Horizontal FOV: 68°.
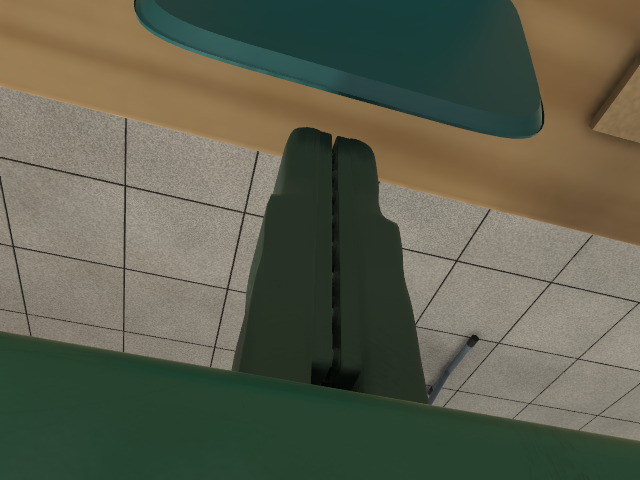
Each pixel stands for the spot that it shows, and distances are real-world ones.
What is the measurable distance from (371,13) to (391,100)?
29 mm

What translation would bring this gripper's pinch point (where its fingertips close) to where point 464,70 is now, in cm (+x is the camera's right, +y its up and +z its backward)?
(3.4, 1.0, 2.7)

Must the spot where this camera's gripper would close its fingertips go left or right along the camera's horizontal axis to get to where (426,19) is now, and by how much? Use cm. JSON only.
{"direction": "right", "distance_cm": 2.7}

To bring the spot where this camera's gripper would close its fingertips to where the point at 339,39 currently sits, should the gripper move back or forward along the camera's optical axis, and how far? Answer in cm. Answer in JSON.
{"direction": "back", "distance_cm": 3.4}

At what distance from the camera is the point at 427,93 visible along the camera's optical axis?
10.6 centimetres

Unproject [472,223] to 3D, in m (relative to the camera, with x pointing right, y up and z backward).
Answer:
(0.438, 0.047, -1.356)

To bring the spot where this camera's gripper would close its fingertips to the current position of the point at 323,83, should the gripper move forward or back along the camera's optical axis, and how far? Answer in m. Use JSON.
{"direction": "back", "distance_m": 0.040}

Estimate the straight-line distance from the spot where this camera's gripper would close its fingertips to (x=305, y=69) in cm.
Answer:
4.1

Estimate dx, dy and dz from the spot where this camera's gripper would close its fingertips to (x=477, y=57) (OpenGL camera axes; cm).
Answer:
(3.9, 1.5, 2.3)

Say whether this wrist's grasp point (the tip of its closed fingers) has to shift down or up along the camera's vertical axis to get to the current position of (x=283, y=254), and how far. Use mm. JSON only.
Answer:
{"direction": "down", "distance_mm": 34}

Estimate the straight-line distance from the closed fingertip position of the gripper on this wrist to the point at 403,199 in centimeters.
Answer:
118.8

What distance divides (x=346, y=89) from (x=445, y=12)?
0.047 meters

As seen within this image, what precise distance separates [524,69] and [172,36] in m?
0.087

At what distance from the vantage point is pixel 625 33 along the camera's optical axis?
0.193 meters

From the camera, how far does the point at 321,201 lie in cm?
9.8

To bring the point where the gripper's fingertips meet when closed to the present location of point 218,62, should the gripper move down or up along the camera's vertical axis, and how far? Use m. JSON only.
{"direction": "up", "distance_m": 0.045}

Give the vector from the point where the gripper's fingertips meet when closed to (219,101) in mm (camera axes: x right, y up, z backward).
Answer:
(-47, 32, -73)

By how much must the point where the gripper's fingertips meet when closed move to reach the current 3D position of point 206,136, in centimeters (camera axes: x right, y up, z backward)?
(-5.6, 1.8, -8.6)

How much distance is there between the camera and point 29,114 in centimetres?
115.8

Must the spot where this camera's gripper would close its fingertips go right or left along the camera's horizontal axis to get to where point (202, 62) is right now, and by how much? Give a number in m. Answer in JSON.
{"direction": "left", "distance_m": 0.052}
